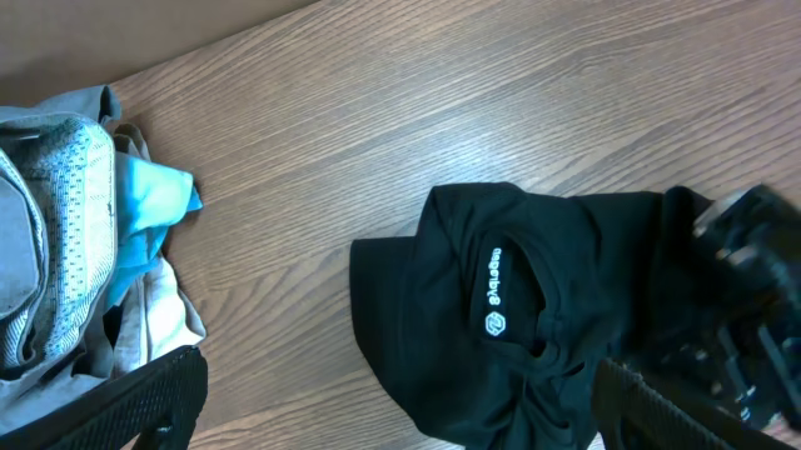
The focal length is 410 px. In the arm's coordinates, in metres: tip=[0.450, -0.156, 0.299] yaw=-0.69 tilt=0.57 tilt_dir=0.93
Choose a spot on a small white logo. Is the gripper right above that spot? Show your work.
Small white logo: at (496, 320)
Where the gripper would land: (409, 296)
Offset right in the picture ≈ 0.076 m
Offset up in the picture ≈ -0.019 m
Picture right, in the arm's axes = (cos(yaw), sin(yaw)) = (cos(-0.69), sin(-0.69)) = (0.771, -0.637)
Picture up, in the arm's axes = (-sin(yaw), cos(yaw)) = (0.637, 0.771)
Move = offset right · picture right + offset up · picture up = 0.076 · (0.771, -0.637) + (-0.019) · (0.637, 0.771) = (0.046, -0.063) m
New position = tip + move = (0.450, -0.156) + (0.046, -0.063) = (0.496, -0.219) m
Length of the move = √(0.046² + (-0.063)²) = 0.078 m
Lined up (within 0.02 m)? 0.078 ≥ 0.02, so no
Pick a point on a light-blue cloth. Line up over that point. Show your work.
Light-blue cloth: at (157, 194)
Where the gripper would land: (409, 296)
Offset right in the picture ≈ -0.228 m
Offset up in the picture ≈ 0.091 m
Picture right, in the arm's axes = (cos(yaw), sin(yaw)) = (cos(-0.69), sin(-0.69)) = (0.771, -0.637)
Picture up, in the arm's axes = (-sin(yaw), cos(yaw)) = (0.637, 0.771)
Move = offset right · picture right + offset up · picture up = -0.228 · (0.771, -0.637) + 0.091 · (0.637, 0.771) = (-0.118, 0.215) m
New position = tip + move = (0.450, -0.156) + (-0.118, 0.215) = (0.332, 0.059) m
Length of the move = √((-0.118)² + 0.215²) = 0.245 m
Already lined up (within 0.02 m)? 0.245 ≥ 0.02, so no
